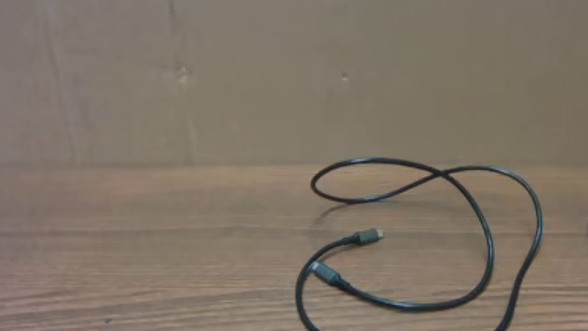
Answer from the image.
Tell me which of point <305, 250> and point <533, 282> is more distant from the lens. Reply in plain English.
Answer: Comparing how far point <305, 250> and point <533, 282> are from the camera, the farther is point <305, 250>.
What's the depth to point <397, 60>? Reply in plain English.
Answer: The distance from the camera to point <397, 60> is 0.583 meters.
Of point <539, 236> and point <427, 135>, is the latter farther from the camera? (yes/no)
Answer: yes
